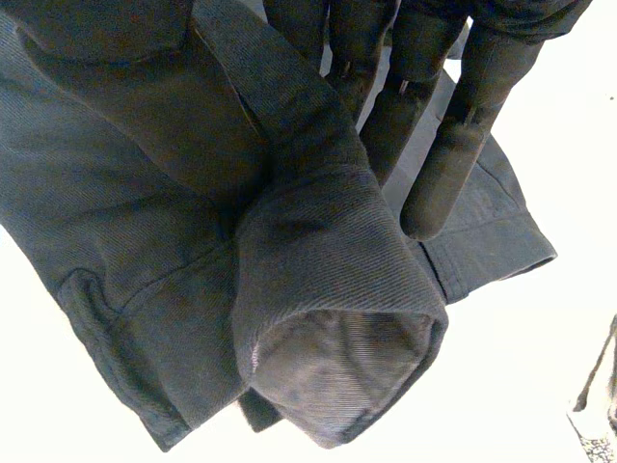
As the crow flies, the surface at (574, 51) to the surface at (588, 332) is eighteen inches.
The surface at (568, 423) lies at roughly ten inches from the camera.
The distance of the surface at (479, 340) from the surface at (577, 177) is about seventeen inches.
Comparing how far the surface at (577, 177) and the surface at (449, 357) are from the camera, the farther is the surface at (577, 177).
